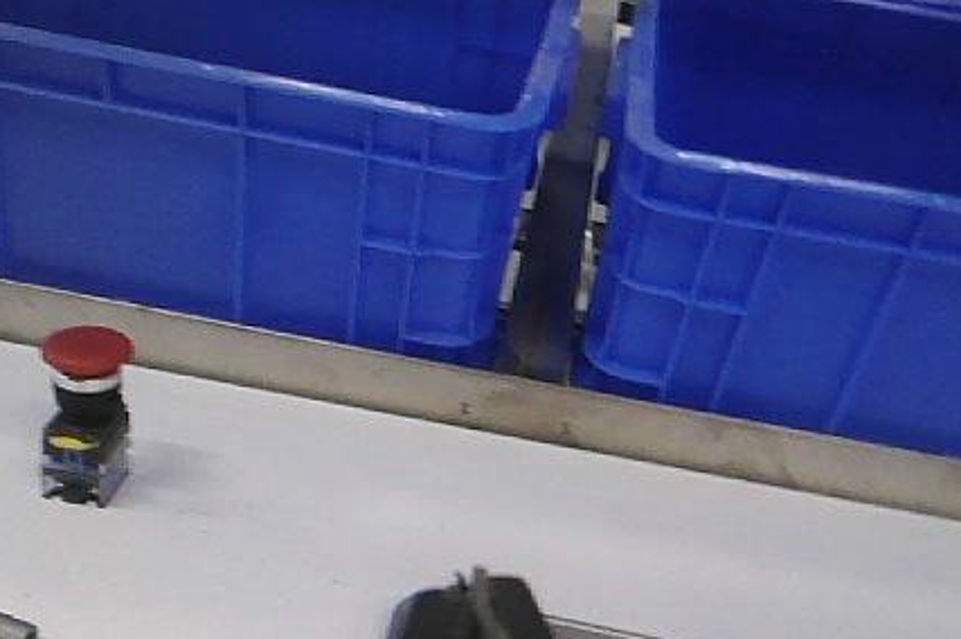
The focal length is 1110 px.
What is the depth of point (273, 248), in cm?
59.0
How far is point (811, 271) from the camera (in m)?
0.547
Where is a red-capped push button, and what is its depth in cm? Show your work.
Location: (86, 352)
Opposite edges: (43, 353), (133, 353)
Apparent size = 133 - 43 = 90 px
True size ≈ 3.7 cm
Depth = focal length * true size / apparent size = 1110 * 3.7 / 90 = 45.6 cm
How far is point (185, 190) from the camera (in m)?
0.578
